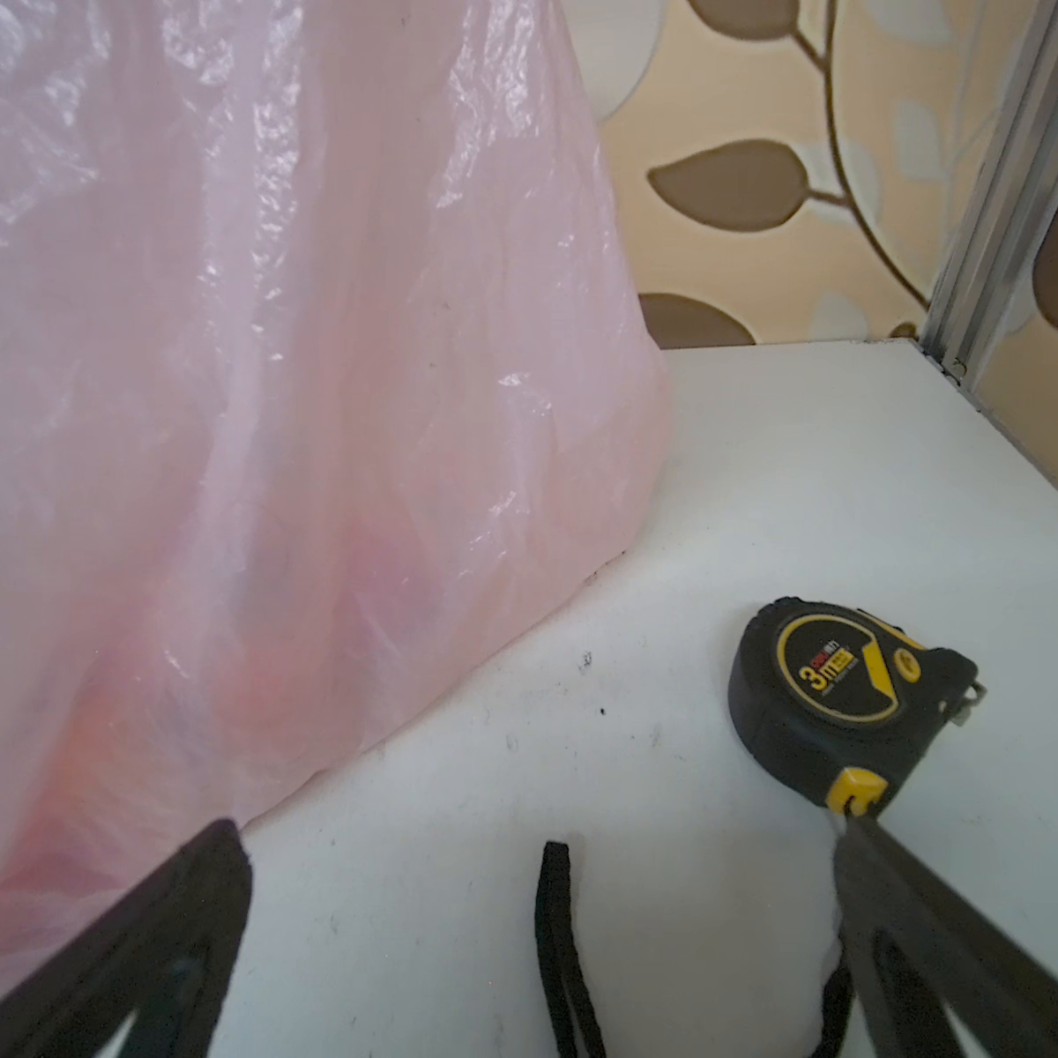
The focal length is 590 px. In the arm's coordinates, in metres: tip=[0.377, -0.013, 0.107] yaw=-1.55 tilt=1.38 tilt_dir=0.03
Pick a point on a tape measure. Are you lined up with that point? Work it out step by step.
Tape measure: pixel (840, 697)
Going straight down, the gripper lands at: (547, 1030)
Offset right in the picture ≈ 0.091 m
Offset up in the picture ≈ 0.066 m
Picture right, in the arm's axes = (cos(yaw), sin(yaw)) = (cos(-1.55), sin(-1.55)) = (0.021, -1.000)
Picture up, in the arm's axes = (-sin(yaw), cos(yaw)) = (1.000, 0.021)
Move = offset right · picture right + offset up · picture up = 0.091 · (0.021, -1.000) + 0.066 · (1.000, 0.021) = (0.068, -0.090) m
New position = tip + move = (0.377, -0.013) + (0.068, -0.090) = (0.445, -0.103) m
Distance to move = √(0.068² + (-0.090)²) = 0.113 m
Lined up (within 0.02 m)? 0.113 ≥ 0.02, so no
